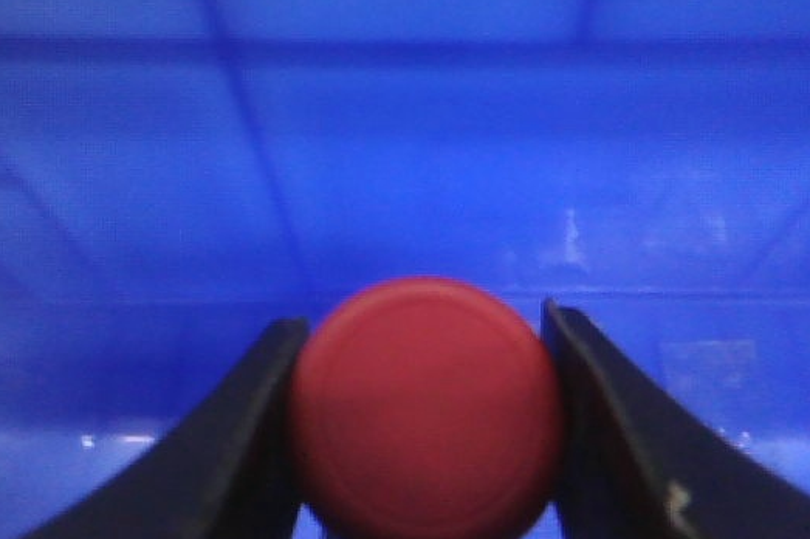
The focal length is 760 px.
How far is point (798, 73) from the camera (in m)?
0.161
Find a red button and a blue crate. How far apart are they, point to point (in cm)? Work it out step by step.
Red button: at (426, 411), depth ≈ 9.9 cm
Blue crate: at (223, 101), depth ≈ 16.9 cm
Gap in the image plane ≈ 6.3 cm
Depth gap = 16.9 - 9.9 = 7.0 cm
Straight-line distance = √(gap in the image plane² + depth gap²) = √(6.3² + 7.0²) = 9.4 cm
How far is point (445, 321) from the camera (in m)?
0.105
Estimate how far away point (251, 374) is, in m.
0.094
